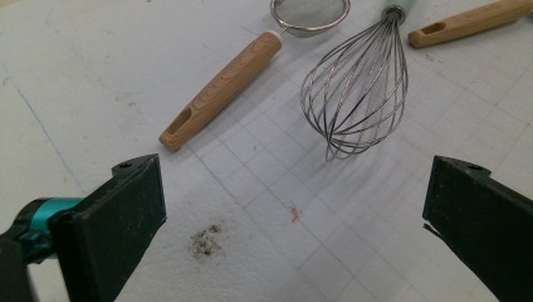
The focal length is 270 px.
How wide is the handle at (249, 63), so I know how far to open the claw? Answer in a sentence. I'd put it at 2.0 centimetres.
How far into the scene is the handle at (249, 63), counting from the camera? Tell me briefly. Somewhere near 20.3 centimetres.
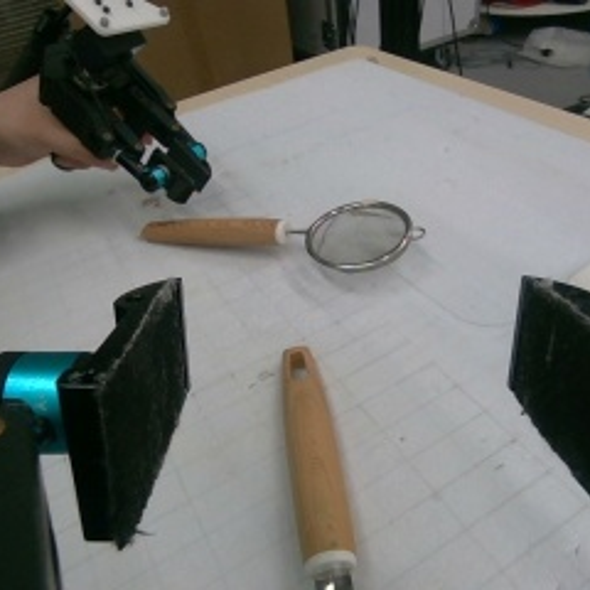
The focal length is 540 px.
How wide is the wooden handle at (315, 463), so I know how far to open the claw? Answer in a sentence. I'd put it at 2.1 centimetres.
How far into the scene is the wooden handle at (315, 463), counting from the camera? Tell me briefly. Somewhere near 23.0 centimetres.
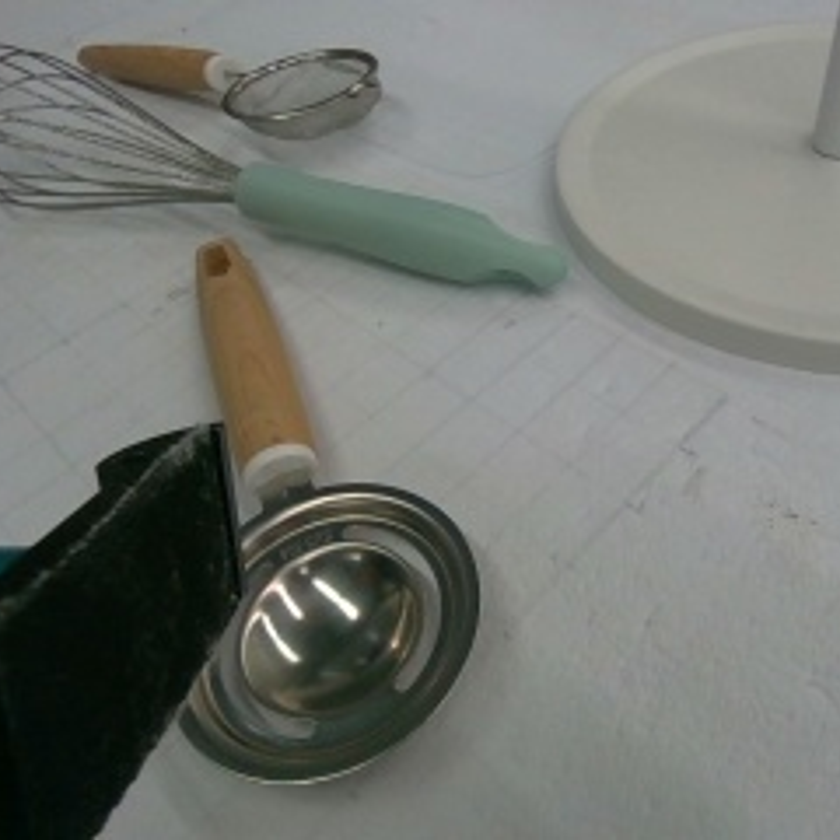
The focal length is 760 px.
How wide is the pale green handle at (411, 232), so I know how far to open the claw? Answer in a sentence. I'd put it at 2.3 centimetres.
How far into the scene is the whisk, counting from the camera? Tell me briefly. Somewhere near 37.0 centimetres.
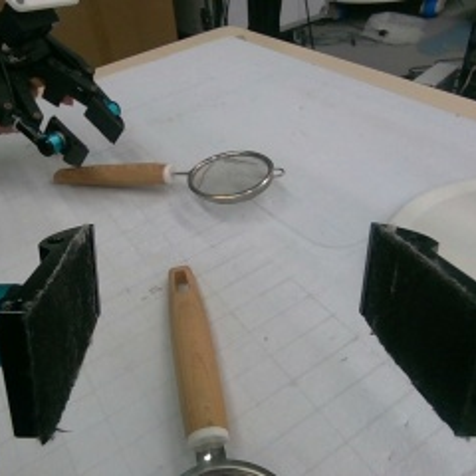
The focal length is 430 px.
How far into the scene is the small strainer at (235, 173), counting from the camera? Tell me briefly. Somewhere near 37.0 centimetres.
